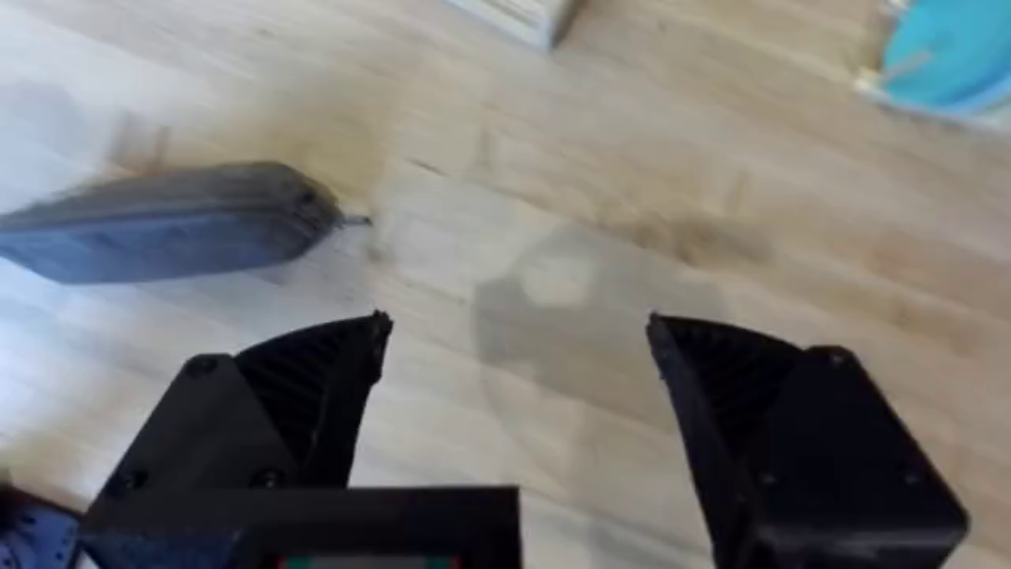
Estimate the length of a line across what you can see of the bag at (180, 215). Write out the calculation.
Real span ≈ 8.2 cm
Edges: (175, 170), (187, 277)
Span in the image = √((187 - 175)² + (277 - 170)²) = 108 px
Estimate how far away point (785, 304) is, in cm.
47.1
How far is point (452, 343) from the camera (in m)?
0.48
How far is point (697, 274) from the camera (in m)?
0.47
